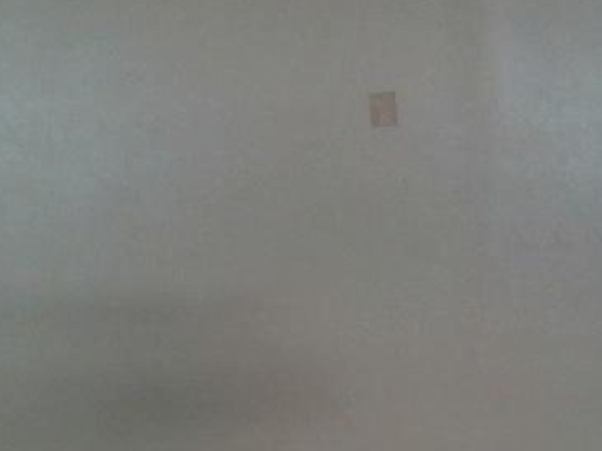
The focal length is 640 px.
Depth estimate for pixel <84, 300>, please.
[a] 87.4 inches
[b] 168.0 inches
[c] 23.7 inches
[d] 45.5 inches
[c] 23.7 inches

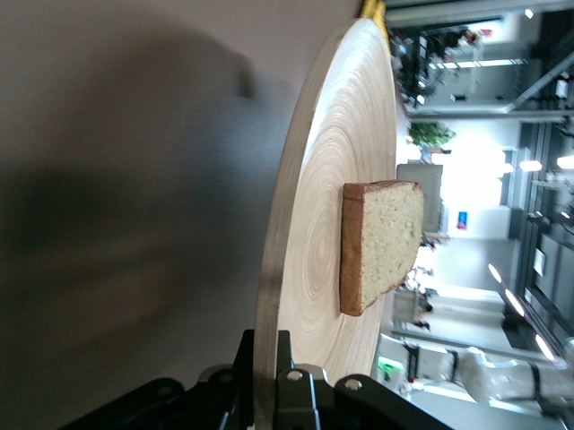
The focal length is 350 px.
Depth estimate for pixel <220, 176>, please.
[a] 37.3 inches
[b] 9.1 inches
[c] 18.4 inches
[b] 9.1 inches

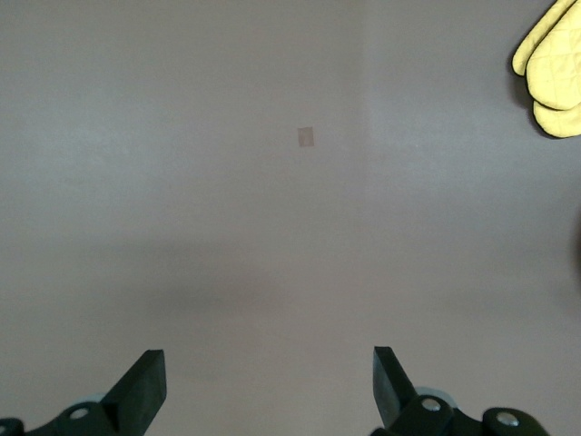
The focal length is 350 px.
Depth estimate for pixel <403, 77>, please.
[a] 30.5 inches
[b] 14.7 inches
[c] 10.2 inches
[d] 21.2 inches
[d] 21.2 inches

